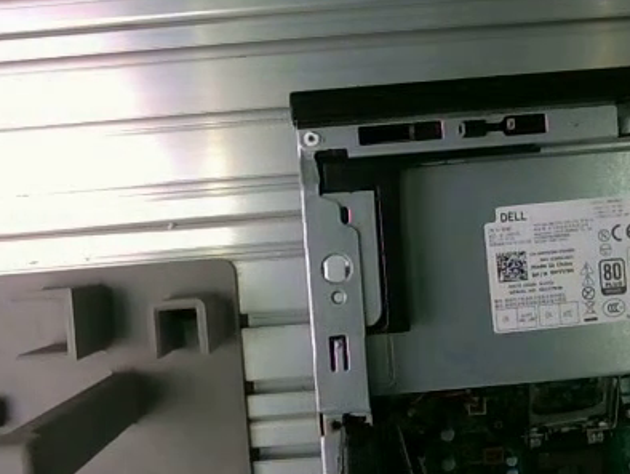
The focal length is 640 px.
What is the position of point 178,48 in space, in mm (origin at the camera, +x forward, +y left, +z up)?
(378, 80, 110)

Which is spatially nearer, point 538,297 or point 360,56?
point 538,297

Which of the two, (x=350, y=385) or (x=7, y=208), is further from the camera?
(x=7, y=208)

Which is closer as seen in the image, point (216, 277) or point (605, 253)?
point (605, 253)

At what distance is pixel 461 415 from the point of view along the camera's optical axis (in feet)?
1.149

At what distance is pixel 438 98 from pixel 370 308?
71 millimetres

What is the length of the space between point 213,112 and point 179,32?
0.051m

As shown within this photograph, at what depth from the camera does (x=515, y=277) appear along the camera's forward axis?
8.32 inches

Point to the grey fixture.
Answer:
[143, 309]

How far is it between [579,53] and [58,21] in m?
0.307

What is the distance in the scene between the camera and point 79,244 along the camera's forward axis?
38.2cm

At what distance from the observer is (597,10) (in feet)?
1.184

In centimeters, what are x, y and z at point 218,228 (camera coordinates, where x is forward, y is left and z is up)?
(37.7, 5.6, 0.5)

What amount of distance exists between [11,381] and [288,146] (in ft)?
0.697

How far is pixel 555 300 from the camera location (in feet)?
0.692

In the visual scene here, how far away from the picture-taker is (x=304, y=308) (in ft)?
1.223

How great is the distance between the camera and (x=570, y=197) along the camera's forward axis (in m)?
0.210

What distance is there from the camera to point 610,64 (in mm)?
361
